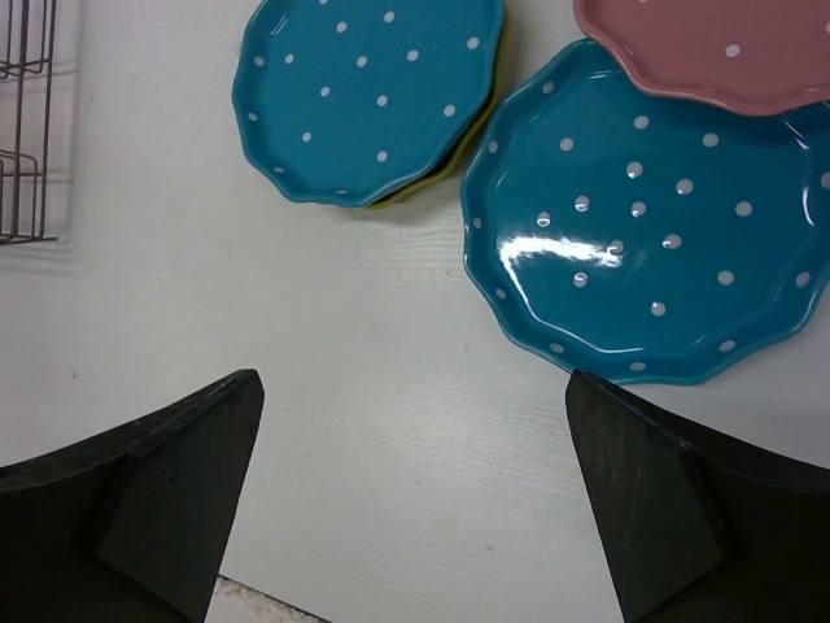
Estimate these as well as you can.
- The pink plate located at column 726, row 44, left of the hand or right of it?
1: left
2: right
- 2
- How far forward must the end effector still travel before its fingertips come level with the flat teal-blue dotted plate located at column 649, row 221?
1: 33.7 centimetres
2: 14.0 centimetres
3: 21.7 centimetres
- 2
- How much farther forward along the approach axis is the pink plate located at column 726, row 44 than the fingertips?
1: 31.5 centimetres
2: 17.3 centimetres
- 2
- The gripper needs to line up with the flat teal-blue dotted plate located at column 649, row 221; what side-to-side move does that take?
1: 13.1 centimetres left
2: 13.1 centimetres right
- 2
